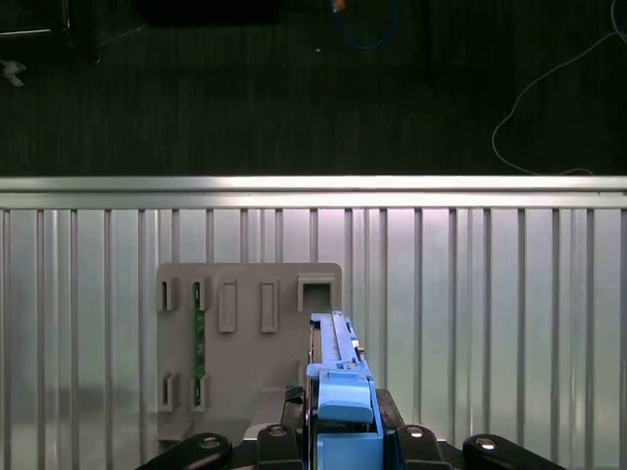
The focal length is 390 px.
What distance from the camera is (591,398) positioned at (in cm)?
44.8

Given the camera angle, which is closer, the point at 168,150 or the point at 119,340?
the point at 119,340

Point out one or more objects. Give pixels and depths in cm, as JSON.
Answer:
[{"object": "grey fixture plate", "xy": [250, 342], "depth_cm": 43.2}, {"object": "disk", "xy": [339, 342], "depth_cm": 18.4}]

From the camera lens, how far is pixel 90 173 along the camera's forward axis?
1272 mm

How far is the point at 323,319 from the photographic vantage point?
0.234m

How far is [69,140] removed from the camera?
126.8 cm

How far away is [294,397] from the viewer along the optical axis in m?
0.141

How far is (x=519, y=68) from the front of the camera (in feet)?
4.116

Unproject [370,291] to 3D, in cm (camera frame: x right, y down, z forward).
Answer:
(6.5, 5.9, 44.5)

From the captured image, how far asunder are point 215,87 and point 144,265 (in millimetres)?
979

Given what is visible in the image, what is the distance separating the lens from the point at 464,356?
0.446 m

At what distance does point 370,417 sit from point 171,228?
379 millimetres

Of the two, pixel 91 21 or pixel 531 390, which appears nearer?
pixel 531 390

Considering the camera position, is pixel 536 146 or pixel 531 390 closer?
pixel 531 390

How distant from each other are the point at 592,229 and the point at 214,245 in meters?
0.437

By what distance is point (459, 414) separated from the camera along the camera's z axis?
447mm

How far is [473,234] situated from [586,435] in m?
0.271

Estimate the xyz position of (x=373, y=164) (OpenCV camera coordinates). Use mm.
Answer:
(195, -243, 1259)
